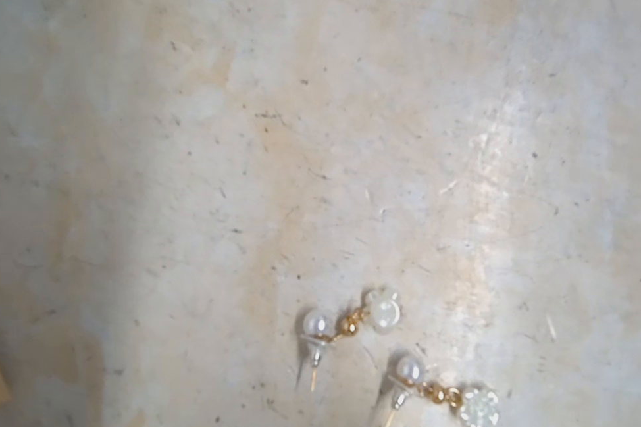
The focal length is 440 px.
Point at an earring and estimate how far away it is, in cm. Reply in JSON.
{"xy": [472, 399], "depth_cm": 11.8}
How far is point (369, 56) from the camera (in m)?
0.12
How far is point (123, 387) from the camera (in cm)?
11.2
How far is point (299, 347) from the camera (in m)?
0.12
